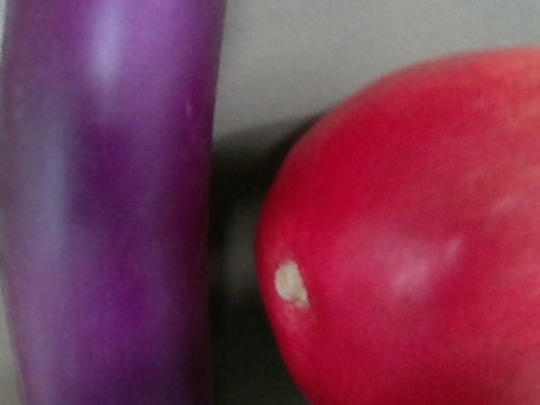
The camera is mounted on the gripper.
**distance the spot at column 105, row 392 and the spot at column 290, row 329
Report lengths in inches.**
1.4 inches.

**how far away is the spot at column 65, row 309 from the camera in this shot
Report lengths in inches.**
4.2 inches.

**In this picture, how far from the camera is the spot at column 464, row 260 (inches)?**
4.1 inches.

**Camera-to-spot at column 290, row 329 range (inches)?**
4.7 inches.

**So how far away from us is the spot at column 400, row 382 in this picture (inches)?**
4.3 inches.

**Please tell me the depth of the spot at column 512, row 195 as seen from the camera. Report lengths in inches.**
4.2 inches.

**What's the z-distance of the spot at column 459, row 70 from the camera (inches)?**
4.6 inches.

